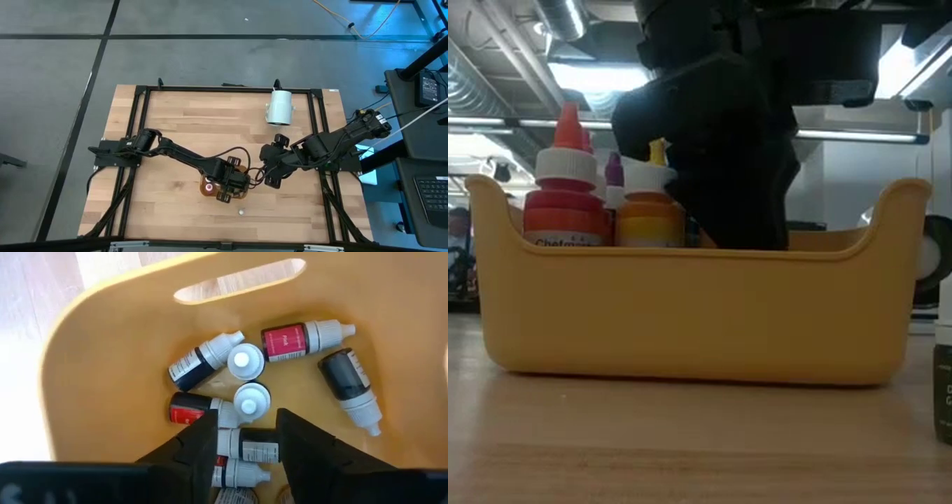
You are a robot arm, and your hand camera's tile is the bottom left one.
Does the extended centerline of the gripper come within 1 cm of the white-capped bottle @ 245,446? no
